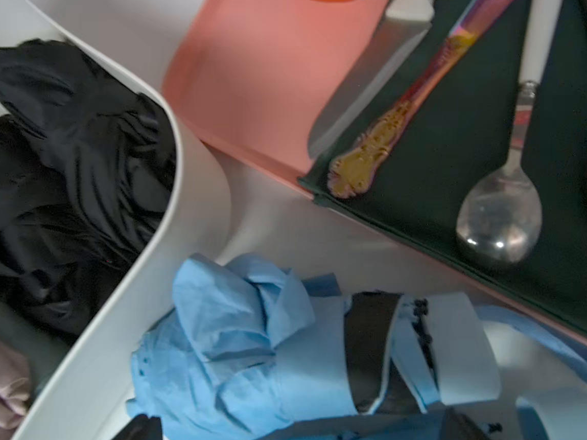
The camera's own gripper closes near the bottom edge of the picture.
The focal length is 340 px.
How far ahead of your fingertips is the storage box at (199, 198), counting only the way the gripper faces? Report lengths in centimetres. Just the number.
9.5
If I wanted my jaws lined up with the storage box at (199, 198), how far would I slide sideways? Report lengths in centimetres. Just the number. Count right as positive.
-4.9
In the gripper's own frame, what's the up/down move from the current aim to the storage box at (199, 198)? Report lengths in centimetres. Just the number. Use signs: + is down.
-2.8
